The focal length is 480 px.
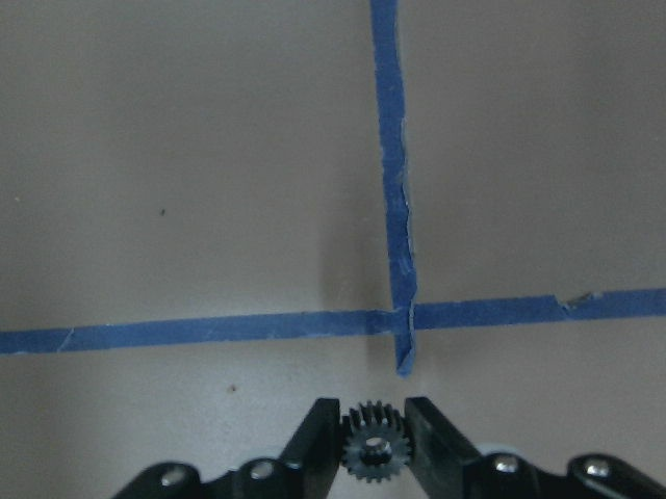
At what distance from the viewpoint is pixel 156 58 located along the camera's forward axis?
0.610 ft

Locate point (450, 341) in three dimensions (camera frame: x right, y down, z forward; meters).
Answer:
(0.042, 0.036, 0.181)

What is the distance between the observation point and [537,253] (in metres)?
0.176

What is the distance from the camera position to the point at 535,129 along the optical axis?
173 millimetres

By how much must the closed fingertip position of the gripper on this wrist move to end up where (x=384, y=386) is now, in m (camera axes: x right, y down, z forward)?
(0.007, -0.006, 0.026)

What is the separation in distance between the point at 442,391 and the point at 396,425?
5.2cm

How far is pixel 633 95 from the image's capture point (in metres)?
0.168

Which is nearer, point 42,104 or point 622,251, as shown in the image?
point 622,251

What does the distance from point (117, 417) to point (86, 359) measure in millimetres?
27

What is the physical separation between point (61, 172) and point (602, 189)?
0.680 feet

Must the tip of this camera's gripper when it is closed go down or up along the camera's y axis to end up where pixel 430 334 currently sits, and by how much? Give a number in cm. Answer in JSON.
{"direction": "up", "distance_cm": 2.7}

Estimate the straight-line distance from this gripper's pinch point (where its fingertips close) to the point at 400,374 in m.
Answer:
0.030

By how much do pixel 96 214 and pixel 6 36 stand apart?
8.0 centimetres

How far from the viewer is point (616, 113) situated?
0.556ft

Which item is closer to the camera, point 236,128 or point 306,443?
point 306,443

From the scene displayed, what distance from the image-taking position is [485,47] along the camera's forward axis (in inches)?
6.80

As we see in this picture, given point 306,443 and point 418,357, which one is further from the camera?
point 418,357

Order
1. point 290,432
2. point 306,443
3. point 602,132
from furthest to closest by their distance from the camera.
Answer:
1. point 290,432
2. point 602,132
3. point 306,443

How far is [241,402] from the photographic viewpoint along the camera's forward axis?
192 mm

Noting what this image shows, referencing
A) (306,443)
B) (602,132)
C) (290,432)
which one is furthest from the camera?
(290,432)

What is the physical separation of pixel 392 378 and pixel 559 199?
91 millimetres

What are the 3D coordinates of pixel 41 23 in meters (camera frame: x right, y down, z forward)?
(-0.119, -0.089, 0.190)

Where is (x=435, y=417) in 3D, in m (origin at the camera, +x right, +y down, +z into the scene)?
(0.026, 0.046, 0.130)

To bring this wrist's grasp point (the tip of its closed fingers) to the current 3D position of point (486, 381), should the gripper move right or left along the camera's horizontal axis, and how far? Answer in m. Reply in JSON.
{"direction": "right", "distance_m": 0.045}

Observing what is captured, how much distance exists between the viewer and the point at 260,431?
0.192 meters

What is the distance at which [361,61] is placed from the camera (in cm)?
17.8

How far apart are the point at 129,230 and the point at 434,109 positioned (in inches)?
5.02
